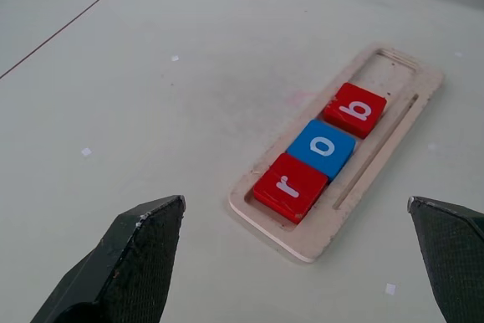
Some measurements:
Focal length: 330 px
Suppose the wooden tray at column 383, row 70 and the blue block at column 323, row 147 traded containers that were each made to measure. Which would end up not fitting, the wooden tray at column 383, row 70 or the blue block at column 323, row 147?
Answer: The wooden tray
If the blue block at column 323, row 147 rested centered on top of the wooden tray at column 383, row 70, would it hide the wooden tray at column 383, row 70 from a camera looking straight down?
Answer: No
